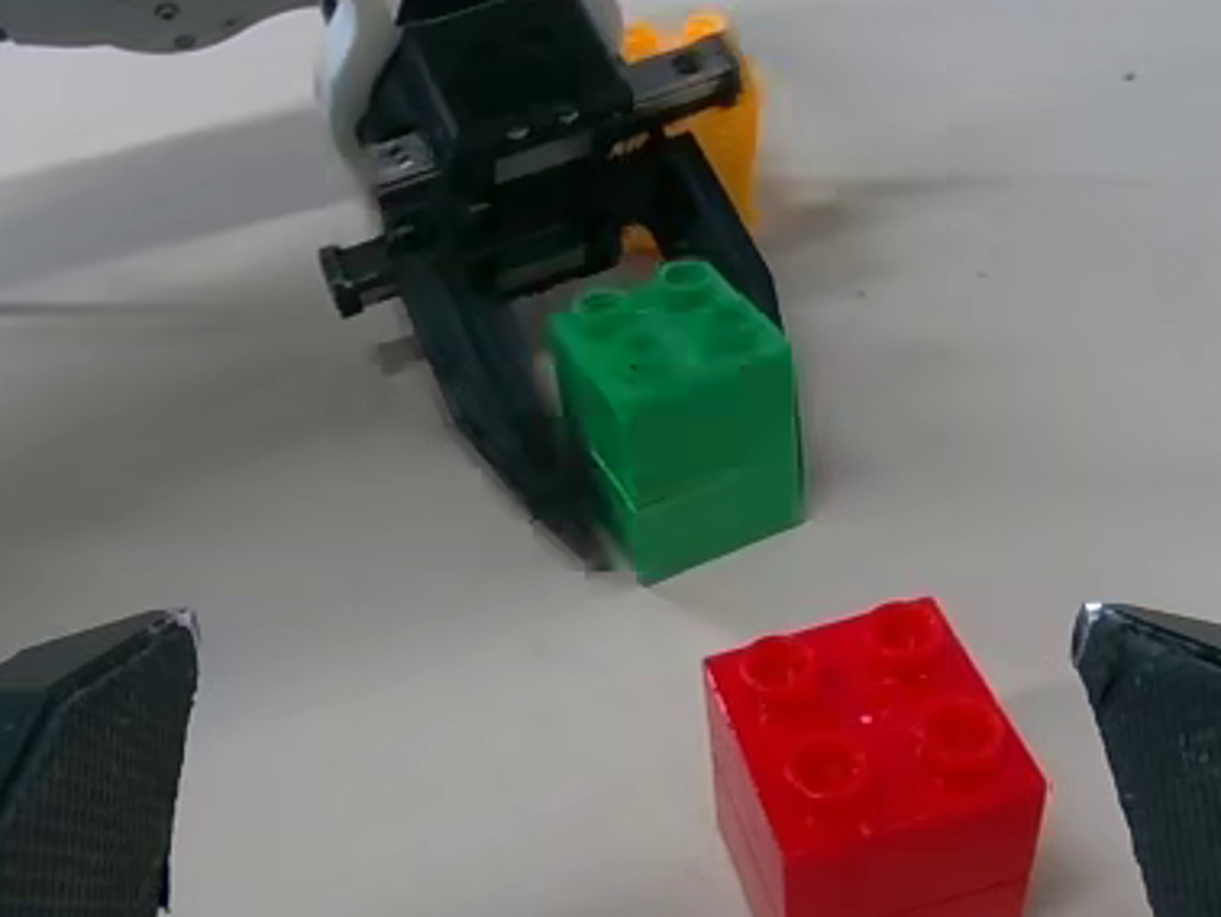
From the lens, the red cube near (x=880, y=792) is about 136 millimetres away.
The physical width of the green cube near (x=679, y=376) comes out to 38 millimetres.
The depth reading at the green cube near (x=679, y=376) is 194 millimetres.
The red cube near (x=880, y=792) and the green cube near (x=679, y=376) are 78 millimetres apart.
